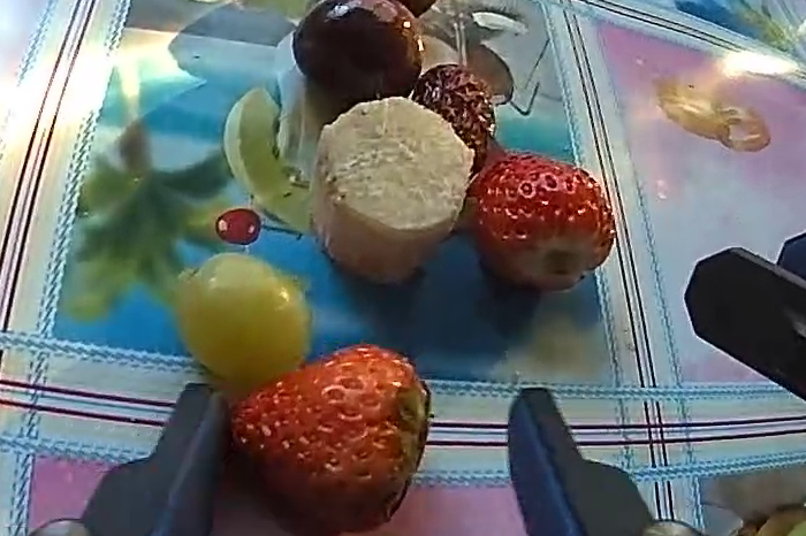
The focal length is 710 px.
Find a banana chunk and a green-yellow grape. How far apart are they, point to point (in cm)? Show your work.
Banana chunk: at (386, 191), depth ~ 13.4 cm
Green-yellow grape: at (242, 318), depth ~ 11.8 cm
Gap across the image ~ 3.3 cm
Depth gap = 13.4 - 11.8 = 1.6 cm
Distance = sqrt(gap across the image**2 + depth gap**2) = sqrt(3.3**2 + 1.6**2) = 3.7 cm
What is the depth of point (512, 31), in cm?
20.3
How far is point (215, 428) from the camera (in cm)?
10.5
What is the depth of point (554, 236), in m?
0.139
